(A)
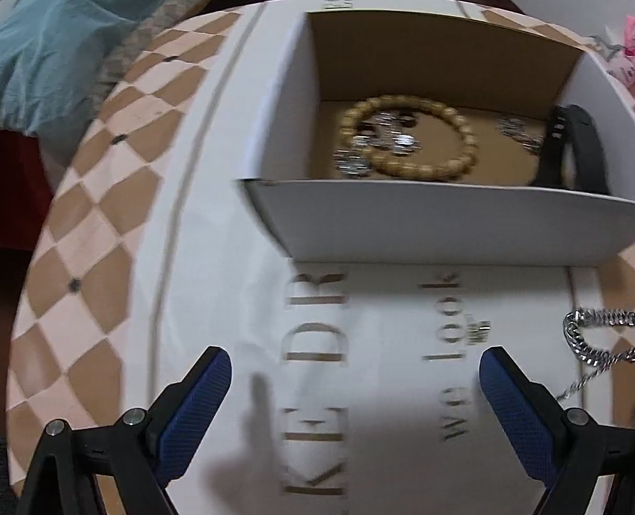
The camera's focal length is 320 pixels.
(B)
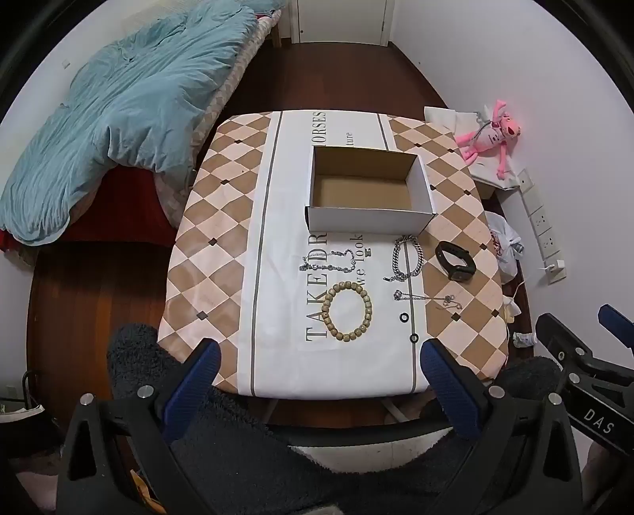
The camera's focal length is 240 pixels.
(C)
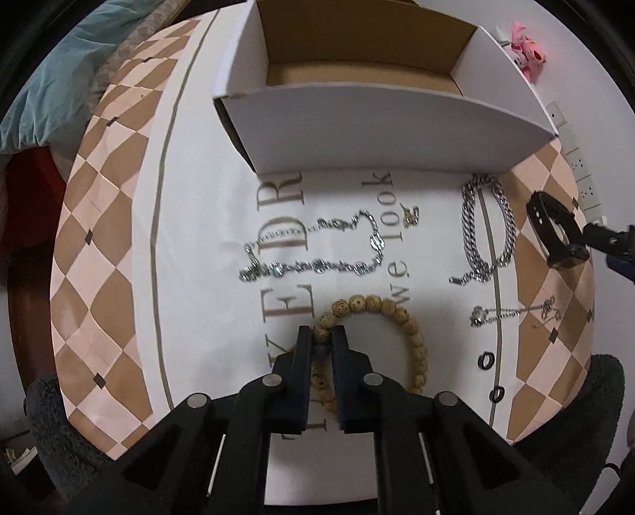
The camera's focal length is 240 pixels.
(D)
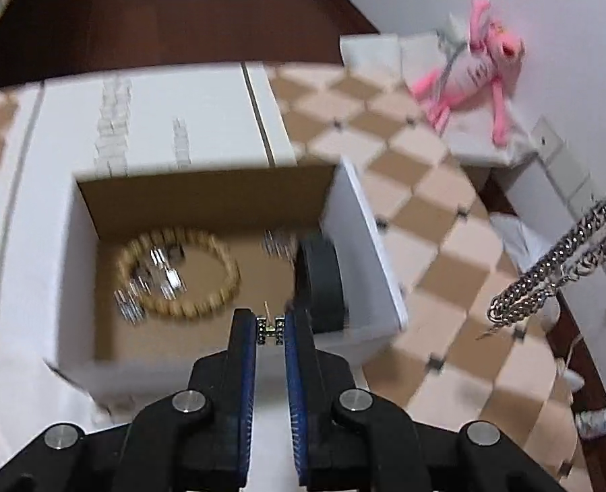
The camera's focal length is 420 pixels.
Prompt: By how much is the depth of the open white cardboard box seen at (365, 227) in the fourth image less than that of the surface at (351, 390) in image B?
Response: 57 mm

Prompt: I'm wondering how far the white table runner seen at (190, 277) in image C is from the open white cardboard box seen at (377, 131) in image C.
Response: 129 mm

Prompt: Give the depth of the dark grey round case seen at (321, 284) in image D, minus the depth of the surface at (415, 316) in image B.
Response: -95 mm

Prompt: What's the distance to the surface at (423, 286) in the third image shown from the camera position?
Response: 132 mm

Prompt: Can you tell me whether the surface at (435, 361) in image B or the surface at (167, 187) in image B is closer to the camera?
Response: the surface at (435, 361) in image B

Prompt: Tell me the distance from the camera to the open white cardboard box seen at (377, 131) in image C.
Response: 100 mm

